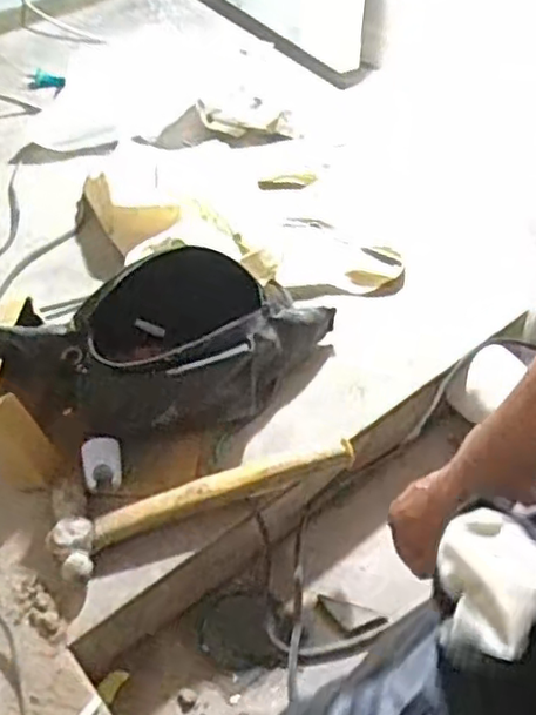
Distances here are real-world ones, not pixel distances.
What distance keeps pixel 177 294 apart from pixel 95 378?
0.127 metres

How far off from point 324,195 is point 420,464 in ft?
1.394

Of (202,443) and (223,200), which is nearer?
(202,443)

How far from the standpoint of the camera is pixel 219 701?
77.1cm

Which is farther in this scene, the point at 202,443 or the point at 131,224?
the point at 131,224

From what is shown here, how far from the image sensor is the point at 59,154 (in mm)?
1260

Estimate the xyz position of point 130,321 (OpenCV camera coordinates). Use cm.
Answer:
(-14.9, -3.9, 85.7)

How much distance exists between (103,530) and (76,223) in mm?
522

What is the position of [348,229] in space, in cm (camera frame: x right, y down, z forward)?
(11.2, -17.9, 111.7)

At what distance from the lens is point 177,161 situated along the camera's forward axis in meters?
1.149

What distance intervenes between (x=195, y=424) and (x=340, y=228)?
0.396m

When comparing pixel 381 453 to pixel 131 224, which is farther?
pixel 131 224

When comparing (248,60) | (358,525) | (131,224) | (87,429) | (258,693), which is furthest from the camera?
(248,60)

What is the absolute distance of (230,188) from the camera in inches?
44.72

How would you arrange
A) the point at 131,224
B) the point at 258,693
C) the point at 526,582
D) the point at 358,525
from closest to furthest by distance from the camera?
the point at 526,582
the point at 258,693
the point at 358,525
the point at 131,224

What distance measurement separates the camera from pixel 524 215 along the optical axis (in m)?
1.083

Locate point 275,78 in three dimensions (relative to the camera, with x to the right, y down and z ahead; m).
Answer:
(0.012, -0.489, 1.383)

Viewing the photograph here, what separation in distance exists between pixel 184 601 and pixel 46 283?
0.483 metres

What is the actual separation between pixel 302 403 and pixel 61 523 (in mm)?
298

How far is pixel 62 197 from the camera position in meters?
1.167

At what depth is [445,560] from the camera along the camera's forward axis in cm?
42.0

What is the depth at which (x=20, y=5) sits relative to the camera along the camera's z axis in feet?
5.134

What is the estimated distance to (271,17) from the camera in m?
1.570
